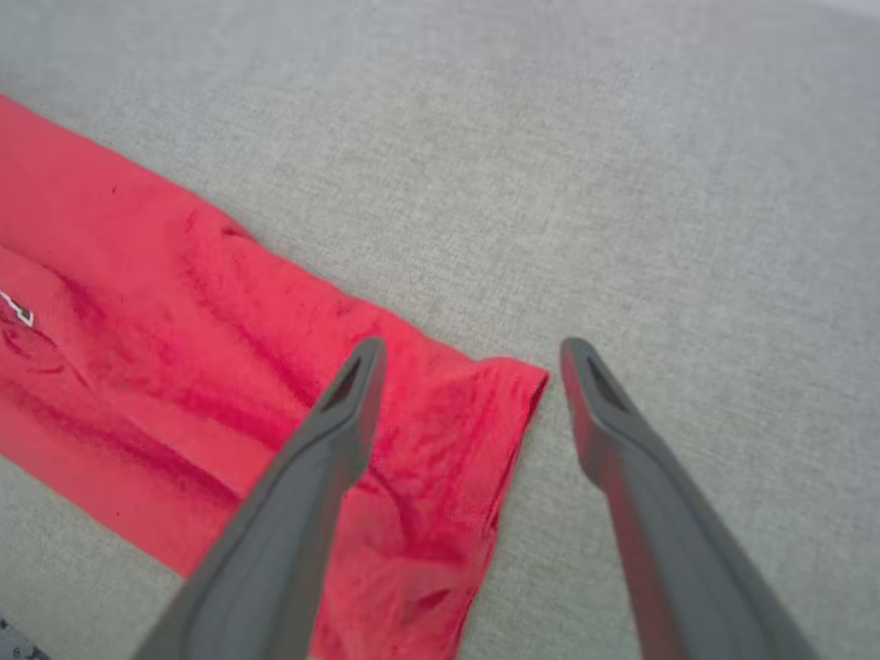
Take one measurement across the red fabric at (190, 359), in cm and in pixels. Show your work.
Actual size ~ 13.1 cm
Endpoints: (104, 523), (254, 241)
Apparent size = sqrt((254 - 104)**2 + (523 - 241)**2) = 319 px
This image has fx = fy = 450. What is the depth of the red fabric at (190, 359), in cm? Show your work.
Depth = focal length * actual size / apparent size = 450 * 13.1 / 319 = 18.5 cm
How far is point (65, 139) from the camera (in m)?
0.24
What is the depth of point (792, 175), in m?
0.21
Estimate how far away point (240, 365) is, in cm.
18.2
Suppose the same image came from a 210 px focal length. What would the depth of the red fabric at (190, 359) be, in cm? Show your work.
Depth = focal length * actual size / apparent size = 210 * 13.1 / 319 = 8.6 cm
